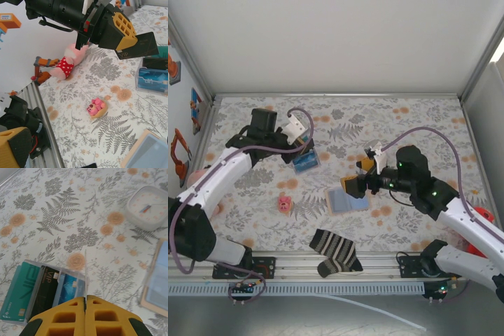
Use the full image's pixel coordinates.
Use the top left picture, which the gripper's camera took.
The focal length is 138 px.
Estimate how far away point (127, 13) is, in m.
0.812
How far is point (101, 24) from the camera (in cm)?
22.7
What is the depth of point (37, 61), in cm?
68.9
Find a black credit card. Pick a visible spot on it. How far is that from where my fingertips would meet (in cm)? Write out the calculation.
Where the fingertips would meet: pixel (99, 133), depth ~ 9.4 cm
Black credit card: pixel (140, 45), depth ~ 25.9 cm
Forward = object depth - fingertip depth = 25.9 - 9.4 = 16.5 cm
Right of the fingertips ~ 7.8 cm
Down from the fingertips ~ -10.6 cm
Straight-line distance = sqrt(forward**2 + right**2 + down**2) = sqrt(16.5**2 + 7.8**2 + (-10.6)**2) = 21.1 cm
